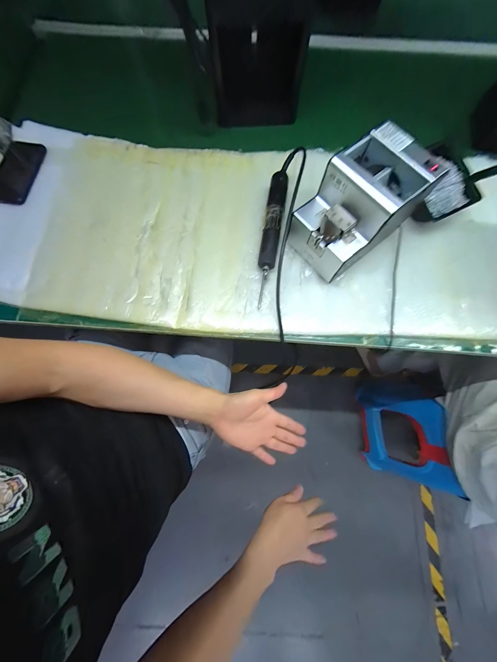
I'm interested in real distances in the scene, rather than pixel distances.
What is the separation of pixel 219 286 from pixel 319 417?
0.96 metres

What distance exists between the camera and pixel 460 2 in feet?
2.55

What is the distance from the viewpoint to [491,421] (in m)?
0.52

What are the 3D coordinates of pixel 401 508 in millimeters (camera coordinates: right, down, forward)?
(772, 895, 1135)

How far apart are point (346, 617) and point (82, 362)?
168.2 cm

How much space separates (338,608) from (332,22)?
238.2 centimetres

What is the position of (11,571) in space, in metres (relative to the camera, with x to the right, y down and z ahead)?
(-0.168, 0.171, 0.160)

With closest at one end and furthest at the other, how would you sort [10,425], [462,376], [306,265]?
1. [10,425]
2. [306,265]
3. [462,376]

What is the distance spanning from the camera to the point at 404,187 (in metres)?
0.36

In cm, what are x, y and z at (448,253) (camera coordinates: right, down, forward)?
(40.7, -15.9, 45.7)

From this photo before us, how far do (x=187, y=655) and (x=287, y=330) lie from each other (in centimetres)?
43.6

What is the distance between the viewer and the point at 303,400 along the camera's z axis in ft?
3.78

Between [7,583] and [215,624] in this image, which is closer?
[7,583]

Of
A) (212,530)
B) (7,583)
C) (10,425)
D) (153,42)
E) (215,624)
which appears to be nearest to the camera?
(7,583)

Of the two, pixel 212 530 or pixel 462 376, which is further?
pixel 212 530

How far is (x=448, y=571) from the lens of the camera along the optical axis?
97.9cm

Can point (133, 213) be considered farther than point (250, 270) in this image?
Yes

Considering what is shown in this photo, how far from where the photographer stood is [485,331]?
0.43 m

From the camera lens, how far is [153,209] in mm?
479

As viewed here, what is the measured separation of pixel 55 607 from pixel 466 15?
1763 mm

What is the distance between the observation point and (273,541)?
0.35 meters

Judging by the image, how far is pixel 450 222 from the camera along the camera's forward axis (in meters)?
0.46

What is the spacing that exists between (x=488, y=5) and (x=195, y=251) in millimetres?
1429
